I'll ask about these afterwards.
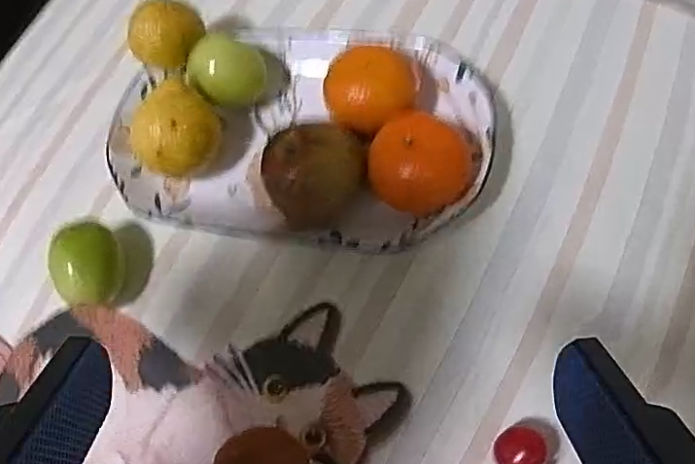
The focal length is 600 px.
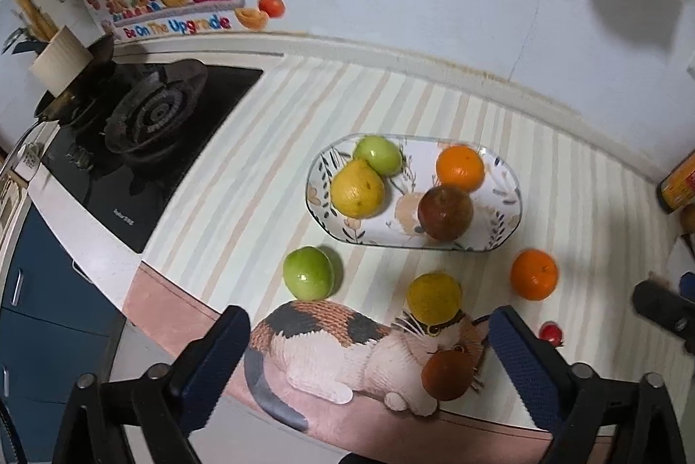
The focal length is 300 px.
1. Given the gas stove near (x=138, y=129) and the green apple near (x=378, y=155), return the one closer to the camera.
the green apple
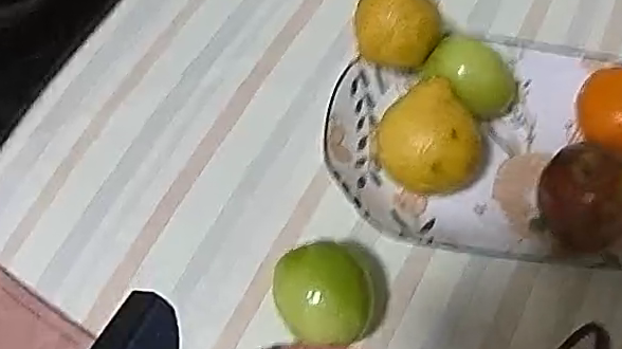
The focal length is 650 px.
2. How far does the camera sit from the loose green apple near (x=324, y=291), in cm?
~32.6 cm
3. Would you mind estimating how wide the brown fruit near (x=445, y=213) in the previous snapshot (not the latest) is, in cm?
~6.2 cm
